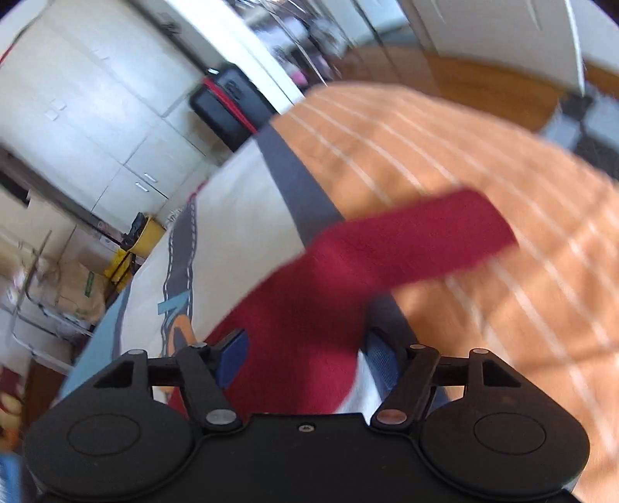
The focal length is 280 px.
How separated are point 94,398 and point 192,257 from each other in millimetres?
233

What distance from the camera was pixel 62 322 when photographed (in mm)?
1326

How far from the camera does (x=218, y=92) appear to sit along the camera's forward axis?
78.1 centimetres

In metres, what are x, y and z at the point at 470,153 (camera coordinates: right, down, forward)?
(0.106, -0.074, 0.154)

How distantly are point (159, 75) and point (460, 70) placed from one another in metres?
1.59

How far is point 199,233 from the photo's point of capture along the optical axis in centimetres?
29.0

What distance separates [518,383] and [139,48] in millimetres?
1921

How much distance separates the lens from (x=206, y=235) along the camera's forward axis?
10.90 inches

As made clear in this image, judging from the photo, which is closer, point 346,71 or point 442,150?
point 442,150

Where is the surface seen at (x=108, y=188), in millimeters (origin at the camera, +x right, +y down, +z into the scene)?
(-1183, -481, 1396)

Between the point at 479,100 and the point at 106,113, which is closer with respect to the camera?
the point at 479,100

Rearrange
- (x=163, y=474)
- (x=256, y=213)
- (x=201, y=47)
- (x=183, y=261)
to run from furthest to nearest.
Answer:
(x=201, y=47) → (x=183, y=261) → (x=256, y=213) → (x=163, y=474)

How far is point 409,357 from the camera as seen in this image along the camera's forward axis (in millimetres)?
91

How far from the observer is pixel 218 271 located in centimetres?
22.9

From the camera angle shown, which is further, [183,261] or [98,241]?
[98,241]

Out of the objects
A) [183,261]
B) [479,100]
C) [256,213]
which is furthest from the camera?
[479,100]

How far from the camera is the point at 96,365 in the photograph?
0.35 m

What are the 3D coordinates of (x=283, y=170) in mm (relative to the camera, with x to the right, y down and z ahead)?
(-19, -87, 246)

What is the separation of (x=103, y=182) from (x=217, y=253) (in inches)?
65.58

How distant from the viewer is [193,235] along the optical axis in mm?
297

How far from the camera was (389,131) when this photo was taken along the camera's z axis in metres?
0.20

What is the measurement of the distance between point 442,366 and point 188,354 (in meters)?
0.08

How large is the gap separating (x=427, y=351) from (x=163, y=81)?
1.83 meters
